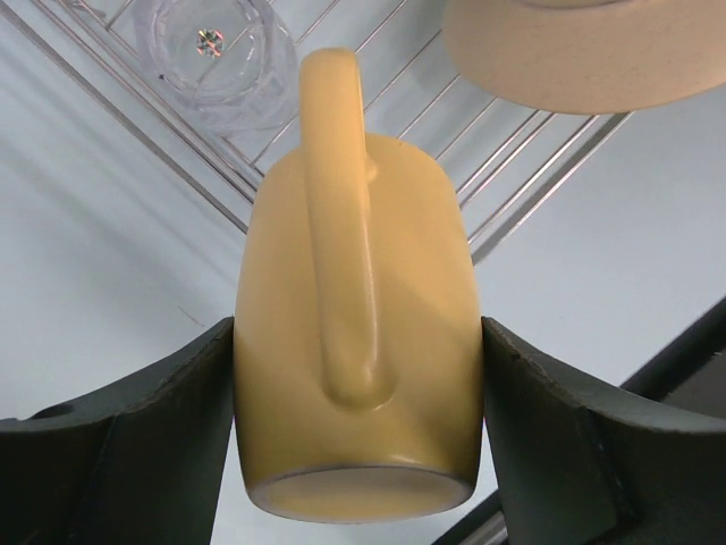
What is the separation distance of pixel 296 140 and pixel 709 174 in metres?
0.34

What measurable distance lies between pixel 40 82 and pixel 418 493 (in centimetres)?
34.8

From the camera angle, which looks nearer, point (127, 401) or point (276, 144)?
point (127, 401)

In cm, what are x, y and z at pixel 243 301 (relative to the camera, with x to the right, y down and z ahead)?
(-3.1, 0.8, 11.0)

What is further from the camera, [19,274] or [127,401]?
[19,274]

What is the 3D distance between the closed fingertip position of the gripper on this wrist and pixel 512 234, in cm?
24.3

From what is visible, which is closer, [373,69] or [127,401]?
[127,401]

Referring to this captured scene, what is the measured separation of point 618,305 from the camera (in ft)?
1.25

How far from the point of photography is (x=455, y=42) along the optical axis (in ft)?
0.83

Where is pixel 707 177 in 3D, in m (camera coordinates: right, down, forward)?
(0.281, -0.075, 0.361)

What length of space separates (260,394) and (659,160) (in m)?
0.38

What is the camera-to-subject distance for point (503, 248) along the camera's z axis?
0.36m

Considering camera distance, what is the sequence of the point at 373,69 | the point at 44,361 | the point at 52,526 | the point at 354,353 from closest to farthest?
1. the point at 52,526
2. the point at 354,353
3. the point at 373,69
4. the point at 44,361

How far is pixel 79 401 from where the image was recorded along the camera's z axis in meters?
0.08

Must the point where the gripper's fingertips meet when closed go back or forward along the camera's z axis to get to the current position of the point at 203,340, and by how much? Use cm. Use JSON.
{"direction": "back", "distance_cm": 2.5}

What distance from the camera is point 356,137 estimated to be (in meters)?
0.10

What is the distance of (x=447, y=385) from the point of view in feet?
0.31

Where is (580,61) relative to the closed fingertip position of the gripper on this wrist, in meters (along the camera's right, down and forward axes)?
(0.099, -0.111, 0.050)

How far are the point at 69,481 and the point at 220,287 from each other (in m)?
0.29

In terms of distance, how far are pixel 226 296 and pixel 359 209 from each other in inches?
10.87

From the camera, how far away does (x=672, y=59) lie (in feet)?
0.59

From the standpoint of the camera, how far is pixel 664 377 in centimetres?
40.7

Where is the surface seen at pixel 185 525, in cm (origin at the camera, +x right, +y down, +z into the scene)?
(-4.0, 5.7, 9.7)

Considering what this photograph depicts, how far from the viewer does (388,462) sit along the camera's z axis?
8.4 centimetres

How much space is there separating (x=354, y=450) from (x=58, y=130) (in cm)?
33.0

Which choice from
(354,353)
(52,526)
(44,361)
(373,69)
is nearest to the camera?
(52,526)

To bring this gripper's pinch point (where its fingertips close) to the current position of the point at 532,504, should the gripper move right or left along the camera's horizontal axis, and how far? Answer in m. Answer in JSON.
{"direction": "right", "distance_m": 0.036}
